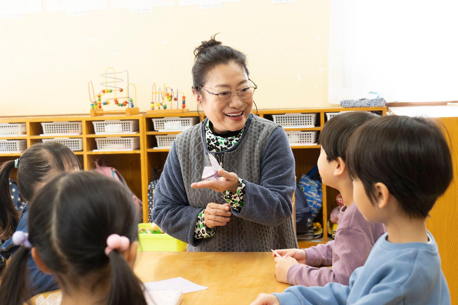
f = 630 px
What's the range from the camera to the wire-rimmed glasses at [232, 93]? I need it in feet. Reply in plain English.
I'd say 5.6 feet.
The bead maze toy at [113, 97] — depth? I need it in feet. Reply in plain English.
Approximately 9.7 feet.
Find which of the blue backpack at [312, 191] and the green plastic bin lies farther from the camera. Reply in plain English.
The blue backpack, by depth.
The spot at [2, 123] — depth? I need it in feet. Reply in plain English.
It's roughly 8.9 feet from the lens.
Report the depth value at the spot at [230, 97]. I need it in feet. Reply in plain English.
Its depth is about 5.6 feet.
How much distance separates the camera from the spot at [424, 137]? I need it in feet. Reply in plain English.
Estimated at 4.1 feet.
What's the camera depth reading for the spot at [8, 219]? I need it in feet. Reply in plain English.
It's roughly 5.4 feet from the lens.
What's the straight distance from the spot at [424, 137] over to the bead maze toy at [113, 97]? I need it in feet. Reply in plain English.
approx 6.5 feet
